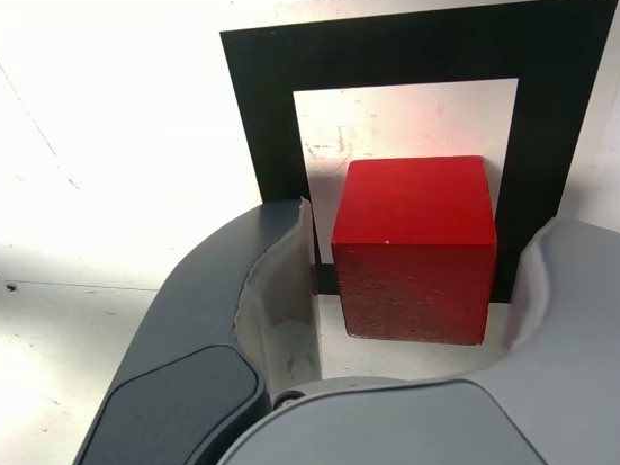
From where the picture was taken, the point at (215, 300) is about 8.4 centimetres away.
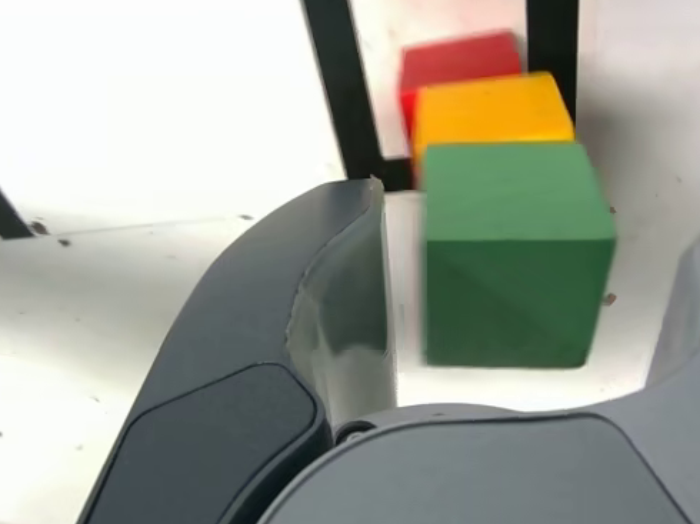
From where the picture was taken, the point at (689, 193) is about 22.8 centimetres away.
